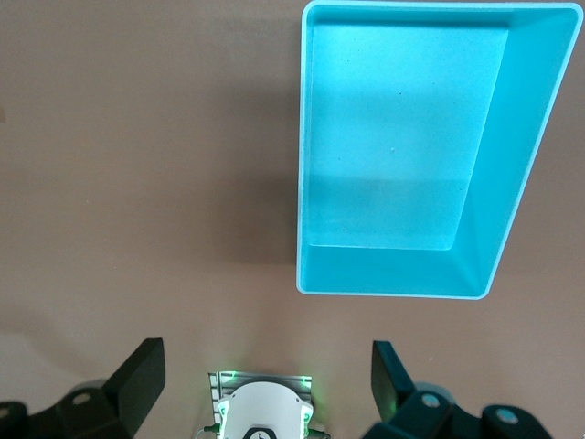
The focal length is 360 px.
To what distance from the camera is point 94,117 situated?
0.452 m

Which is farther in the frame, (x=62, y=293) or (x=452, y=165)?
(x=62, y=293)

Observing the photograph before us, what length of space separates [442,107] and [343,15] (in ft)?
0.548

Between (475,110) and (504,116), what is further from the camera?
(475,110)

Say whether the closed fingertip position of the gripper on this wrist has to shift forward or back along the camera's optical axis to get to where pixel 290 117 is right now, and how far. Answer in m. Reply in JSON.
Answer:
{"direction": "forward", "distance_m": 0.281}

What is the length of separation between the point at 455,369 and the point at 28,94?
79.1cm

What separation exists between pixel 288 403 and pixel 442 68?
603 millimetres

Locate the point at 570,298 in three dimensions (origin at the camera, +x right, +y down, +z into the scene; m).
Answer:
(0.442, 0.124, 0.561)

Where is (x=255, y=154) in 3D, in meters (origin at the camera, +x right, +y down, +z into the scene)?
(-0.052, -0.088, 0.469)

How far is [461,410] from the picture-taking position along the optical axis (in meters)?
0.109

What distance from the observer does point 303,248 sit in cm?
44.5

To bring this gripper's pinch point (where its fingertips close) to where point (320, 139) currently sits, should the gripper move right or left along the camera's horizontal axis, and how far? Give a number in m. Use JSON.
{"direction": "right", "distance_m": 0.044}

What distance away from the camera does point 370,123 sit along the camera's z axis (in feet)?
1.466

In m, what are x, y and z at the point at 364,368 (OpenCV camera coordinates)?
(0.128, 0.271, 0.649)

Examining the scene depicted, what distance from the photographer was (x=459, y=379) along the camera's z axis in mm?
656

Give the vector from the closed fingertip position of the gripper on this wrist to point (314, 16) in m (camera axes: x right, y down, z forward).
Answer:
(0.032, -0.273, 0.204)

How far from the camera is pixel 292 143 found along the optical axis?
0.460 metres

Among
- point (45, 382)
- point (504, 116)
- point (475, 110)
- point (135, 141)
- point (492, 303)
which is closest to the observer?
point (504, 116)

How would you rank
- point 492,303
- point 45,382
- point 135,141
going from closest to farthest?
point 135,141 → point 492,303 → point 45,382

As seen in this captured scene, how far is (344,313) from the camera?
23.19 inches

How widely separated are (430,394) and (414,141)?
0.398 m

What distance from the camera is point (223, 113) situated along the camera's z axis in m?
0.445

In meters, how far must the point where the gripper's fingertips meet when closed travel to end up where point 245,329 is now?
0.474

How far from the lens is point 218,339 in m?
0.627

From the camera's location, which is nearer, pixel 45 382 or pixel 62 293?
pixel 62 293

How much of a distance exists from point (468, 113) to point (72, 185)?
0.540 m

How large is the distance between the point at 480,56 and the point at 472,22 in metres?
0.040
